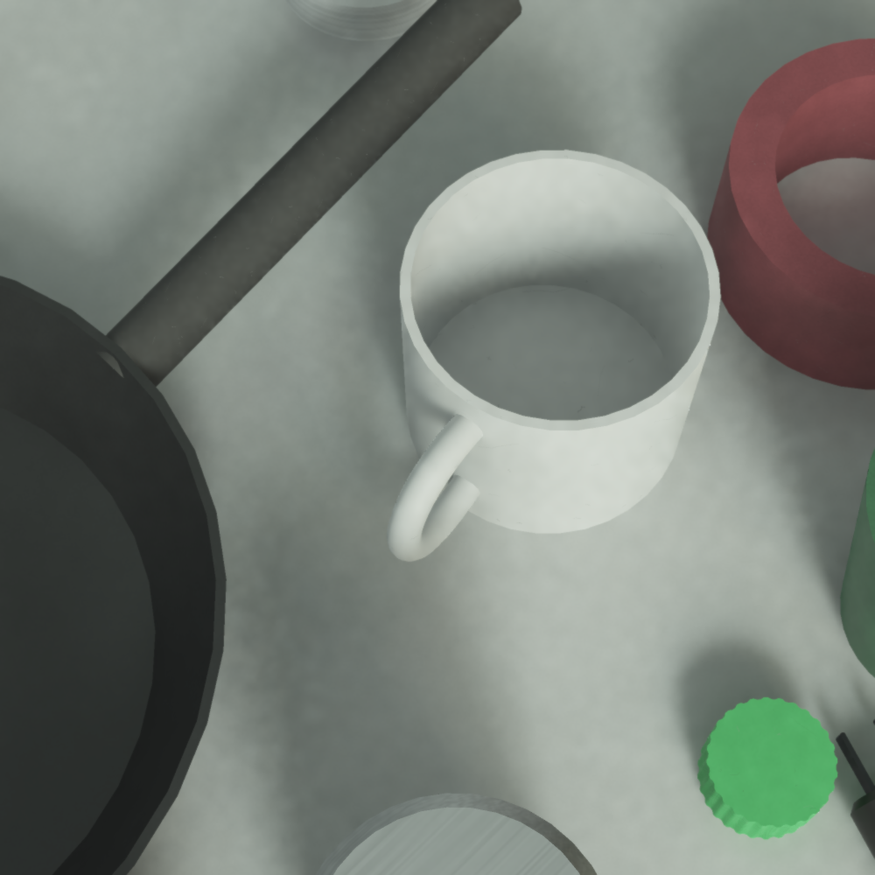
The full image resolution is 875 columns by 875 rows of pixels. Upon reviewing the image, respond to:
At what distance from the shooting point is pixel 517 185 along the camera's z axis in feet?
1.594

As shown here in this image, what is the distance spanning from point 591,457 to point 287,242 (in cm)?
12.0

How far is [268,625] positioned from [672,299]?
0.529 ft

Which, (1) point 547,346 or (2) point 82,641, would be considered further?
(1) point 547,346

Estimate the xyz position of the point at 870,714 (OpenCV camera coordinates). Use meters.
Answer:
(0.131, 0.084, 0.488)

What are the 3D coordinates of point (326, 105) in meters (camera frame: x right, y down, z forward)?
(-0.040, -0.119, 0.579)

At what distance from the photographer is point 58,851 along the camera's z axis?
46.9cm

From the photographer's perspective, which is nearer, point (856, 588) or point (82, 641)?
point (856, 588)

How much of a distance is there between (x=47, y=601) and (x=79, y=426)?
0.056 meters

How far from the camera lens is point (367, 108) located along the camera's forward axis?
1.643 ft

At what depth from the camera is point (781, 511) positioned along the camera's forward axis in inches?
20.26

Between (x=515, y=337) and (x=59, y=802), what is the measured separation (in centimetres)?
20.6

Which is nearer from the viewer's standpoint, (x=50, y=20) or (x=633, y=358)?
(x=633, y=358)

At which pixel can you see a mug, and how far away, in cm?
(548, 339), 53.6 cm

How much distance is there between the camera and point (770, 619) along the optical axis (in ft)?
1.641

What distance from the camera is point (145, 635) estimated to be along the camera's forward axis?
49.5cm

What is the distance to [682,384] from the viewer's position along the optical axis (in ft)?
1.460

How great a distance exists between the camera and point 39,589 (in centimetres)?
50.1
